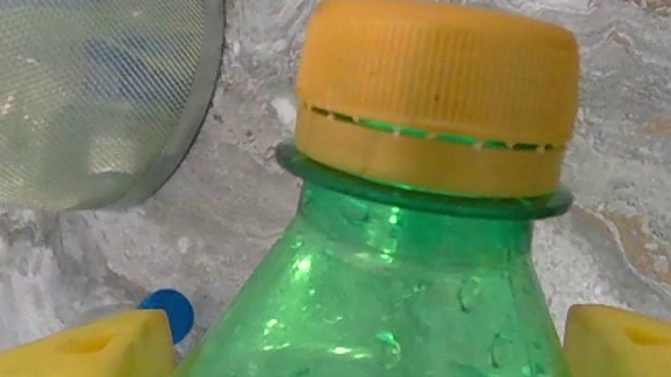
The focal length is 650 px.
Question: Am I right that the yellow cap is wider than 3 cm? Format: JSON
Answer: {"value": false}

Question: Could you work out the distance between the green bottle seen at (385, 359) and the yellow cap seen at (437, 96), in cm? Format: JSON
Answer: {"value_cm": 2.6}

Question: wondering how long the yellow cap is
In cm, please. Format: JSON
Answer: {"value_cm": 2.8}

